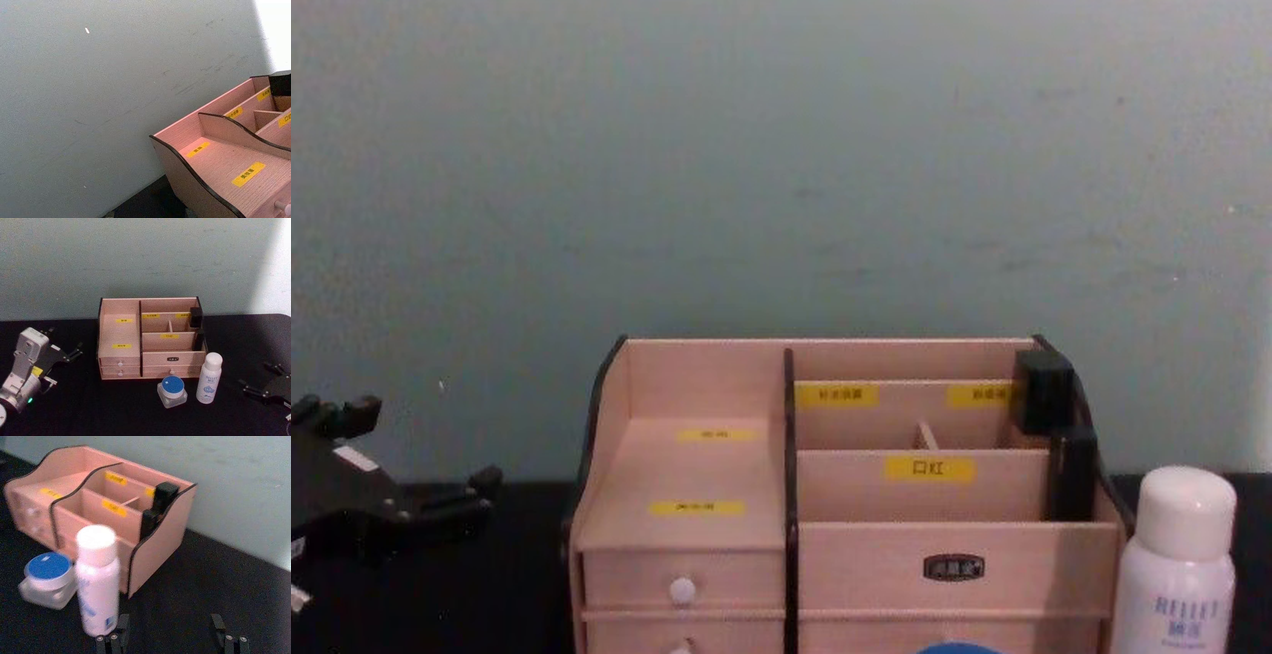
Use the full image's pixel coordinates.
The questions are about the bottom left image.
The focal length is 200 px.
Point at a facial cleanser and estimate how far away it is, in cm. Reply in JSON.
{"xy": [97, 582], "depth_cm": 19.2}
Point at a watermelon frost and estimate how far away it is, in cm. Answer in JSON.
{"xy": [48, 575], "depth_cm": 24.8}
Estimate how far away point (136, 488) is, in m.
0.356
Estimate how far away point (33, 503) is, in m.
0.333
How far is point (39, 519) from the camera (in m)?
0.351
